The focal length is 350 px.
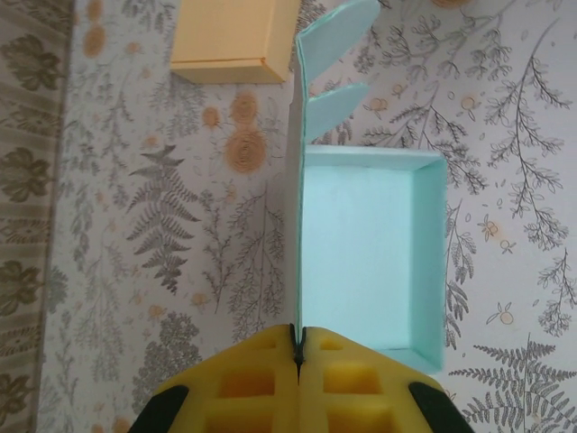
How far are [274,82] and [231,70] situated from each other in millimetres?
41

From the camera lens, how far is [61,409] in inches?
16.55

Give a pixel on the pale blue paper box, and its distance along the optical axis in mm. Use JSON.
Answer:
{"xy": [361, 262], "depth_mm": 269}

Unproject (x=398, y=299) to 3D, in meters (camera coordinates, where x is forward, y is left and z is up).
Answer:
(0.270, -0.082, -0.064)

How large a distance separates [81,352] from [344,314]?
0.335 metres

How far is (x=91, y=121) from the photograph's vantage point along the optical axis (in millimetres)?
425

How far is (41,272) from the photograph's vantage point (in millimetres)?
467

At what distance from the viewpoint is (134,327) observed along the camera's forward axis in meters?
0.382

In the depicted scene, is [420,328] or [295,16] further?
[295,16]

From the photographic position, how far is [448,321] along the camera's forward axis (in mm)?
263

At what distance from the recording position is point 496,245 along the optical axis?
0.830 feet

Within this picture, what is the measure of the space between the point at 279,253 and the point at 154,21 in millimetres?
302

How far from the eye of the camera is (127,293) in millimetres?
388

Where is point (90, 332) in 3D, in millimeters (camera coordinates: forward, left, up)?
(408, 236, -135)

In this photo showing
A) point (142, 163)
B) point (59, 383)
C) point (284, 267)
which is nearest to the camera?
point (284, 267)

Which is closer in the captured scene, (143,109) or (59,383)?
(143,109)

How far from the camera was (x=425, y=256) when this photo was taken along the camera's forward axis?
257mm

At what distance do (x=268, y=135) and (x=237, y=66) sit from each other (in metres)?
0.066

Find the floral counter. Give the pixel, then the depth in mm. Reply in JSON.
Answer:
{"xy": [162, 225], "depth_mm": 374}
